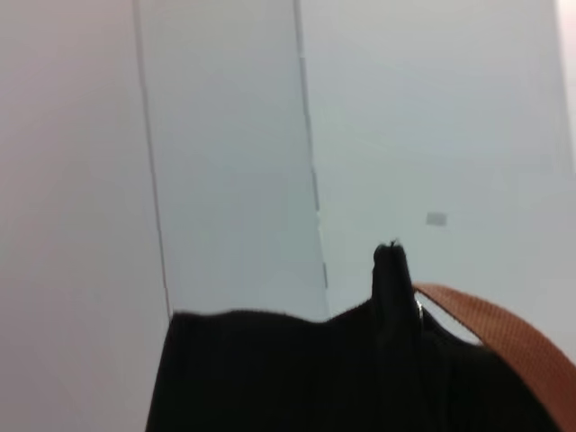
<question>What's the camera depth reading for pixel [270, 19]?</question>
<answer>approximately 865 mm</answer>
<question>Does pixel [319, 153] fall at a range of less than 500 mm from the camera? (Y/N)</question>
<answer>N</answer>
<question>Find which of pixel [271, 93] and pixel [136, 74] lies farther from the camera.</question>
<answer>pixel [271, 93]</answer>
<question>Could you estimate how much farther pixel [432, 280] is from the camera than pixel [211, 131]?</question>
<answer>approximately 185 mm</answer>
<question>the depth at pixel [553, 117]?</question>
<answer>approximately 808 mm</answer>
